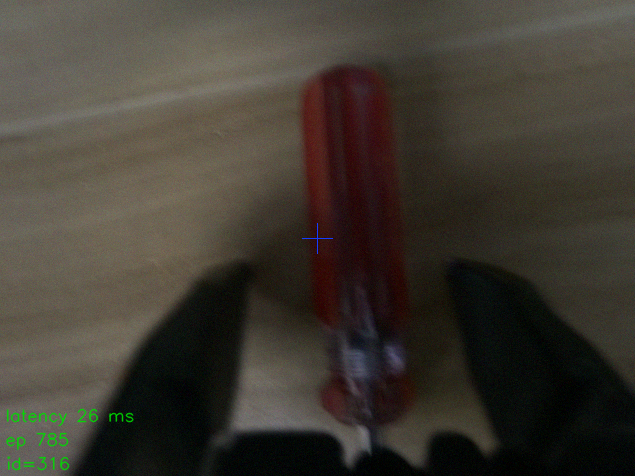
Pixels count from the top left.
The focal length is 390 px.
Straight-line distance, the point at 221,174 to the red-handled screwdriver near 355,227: 0.05 metres.
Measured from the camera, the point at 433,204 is 0.11 metres away.
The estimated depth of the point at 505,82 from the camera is 0.11 metres.
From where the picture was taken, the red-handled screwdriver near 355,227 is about 0.09 metres away.
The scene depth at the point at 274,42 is 0.12 metres.
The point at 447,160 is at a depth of 0.11 metres.
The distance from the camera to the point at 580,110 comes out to 0.11 metres.
